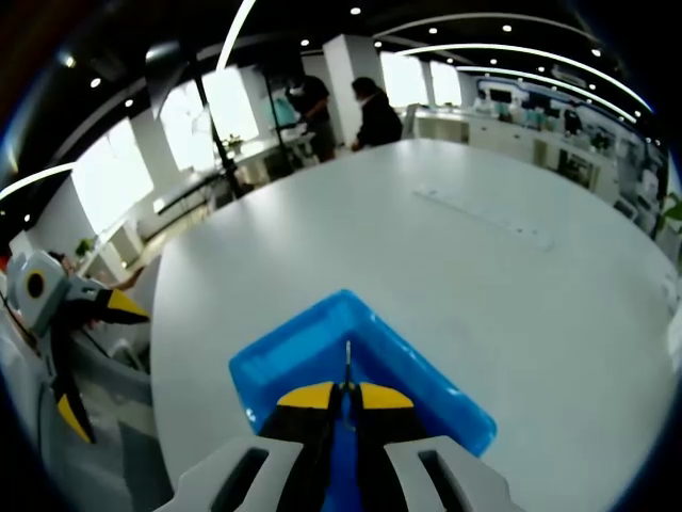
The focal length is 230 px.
**Question:** How far apart are pixel <447, 292> and the container at <298, 347> in real space, point to point in centimetres?
**Answer:** 17.1

**Question:** Is the container at <298, 347> less than 9.5 cm out from the lens? Write 1 for yes and 0 for no.
**Answer:** 0

**Question:** So how much further back is pixel <289, 195> than pixel <370, 342>, then in centimetres?
**Answer:** 36.1

